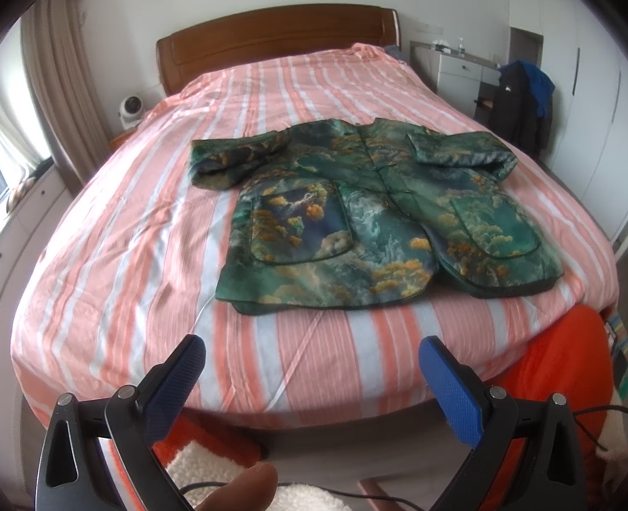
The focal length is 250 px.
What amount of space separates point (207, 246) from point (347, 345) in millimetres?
260

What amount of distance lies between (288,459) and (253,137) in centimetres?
84.1

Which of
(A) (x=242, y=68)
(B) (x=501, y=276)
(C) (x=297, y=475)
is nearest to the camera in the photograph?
(B) (x=501, y=276)

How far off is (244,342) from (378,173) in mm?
389

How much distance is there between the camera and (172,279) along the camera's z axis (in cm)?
34.5

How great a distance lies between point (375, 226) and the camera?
0.339m

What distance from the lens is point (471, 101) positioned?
60.01 inches

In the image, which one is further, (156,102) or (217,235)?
(156,102)

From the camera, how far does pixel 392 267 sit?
0.993 ft

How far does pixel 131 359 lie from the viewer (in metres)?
0.266

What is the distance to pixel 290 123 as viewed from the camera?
75.7 cm

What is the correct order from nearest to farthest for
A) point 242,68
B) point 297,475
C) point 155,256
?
point 155,256 < point 297,475 < point 242,68

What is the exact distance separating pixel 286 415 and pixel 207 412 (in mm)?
104

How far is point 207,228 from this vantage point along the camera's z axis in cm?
41.6

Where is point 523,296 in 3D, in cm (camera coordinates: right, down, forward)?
(32.4, 5.9, 29.4)

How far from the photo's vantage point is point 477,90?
4.706 ft

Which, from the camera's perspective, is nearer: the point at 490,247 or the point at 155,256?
the point at 490,247

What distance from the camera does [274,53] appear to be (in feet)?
4.682

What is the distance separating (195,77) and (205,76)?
0.361 ft

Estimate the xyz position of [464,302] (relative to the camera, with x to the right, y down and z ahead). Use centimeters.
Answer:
(20.0, 6.0, 29.5)

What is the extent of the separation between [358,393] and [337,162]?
1.431 feet

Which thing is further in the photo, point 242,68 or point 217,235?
point 242,68

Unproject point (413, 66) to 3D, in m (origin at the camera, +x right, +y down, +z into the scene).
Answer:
(0.835, -1.588, 1.594)
